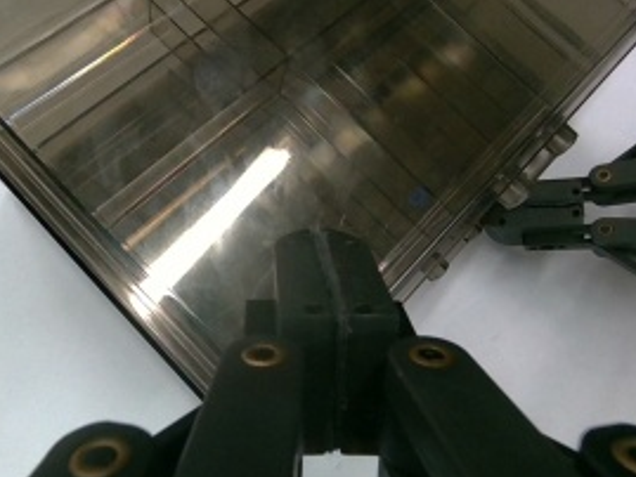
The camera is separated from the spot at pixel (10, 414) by 17.8 centimeters.
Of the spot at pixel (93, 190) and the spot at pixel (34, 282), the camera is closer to the spot at pixel (93, 190).
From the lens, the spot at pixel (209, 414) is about 6.0 centimeters away.
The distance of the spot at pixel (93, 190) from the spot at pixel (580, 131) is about 26.0 centimeters.
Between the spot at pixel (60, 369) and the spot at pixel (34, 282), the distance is 3.6 centimeters.
